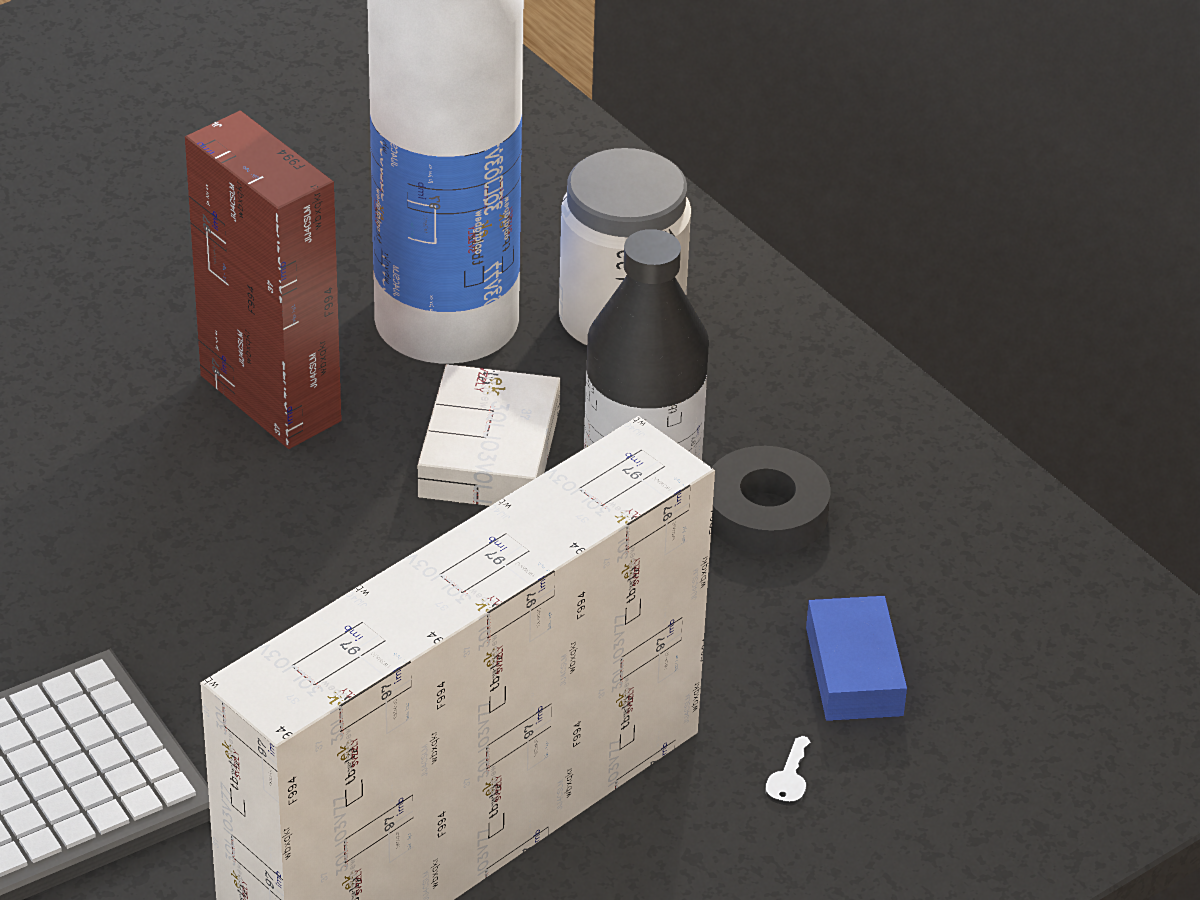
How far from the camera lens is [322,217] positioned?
191.3 cm

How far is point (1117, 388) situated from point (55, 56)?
2.464ft

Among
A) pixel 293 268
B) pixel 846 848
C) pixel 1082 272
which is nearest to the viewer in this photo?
pixel 846 848

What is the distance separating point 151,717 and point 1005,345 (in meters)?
0.838

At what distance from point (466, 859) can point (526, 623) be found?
0.484 feet

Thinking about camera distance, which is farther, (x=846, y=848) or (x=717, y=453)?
(x=717, y=453)

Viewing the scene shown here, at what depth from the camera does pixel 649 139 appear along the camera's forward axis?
2.727m

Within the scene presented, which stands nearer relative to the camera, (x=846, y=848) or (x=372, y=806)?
(x=372, y=806)

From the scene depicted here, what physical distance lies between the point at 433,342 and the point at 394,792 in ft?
1.499

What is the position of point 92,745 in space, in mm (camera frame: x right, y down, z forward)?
(-266, 155, 1803)

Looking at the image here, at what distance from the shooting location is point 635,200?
6.614 feet

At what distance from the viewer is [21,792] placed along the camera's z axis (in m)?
1.776

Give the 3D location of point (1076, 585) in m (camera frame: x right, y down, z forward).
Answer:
(0.268, 0.076, 1.936)

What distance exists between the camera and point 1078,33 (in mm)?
2234

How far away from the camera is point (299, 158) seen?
1.917 m

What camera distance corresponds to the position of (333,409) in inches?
79.17

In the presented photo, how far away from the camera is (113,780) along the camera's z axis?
5.852 feet
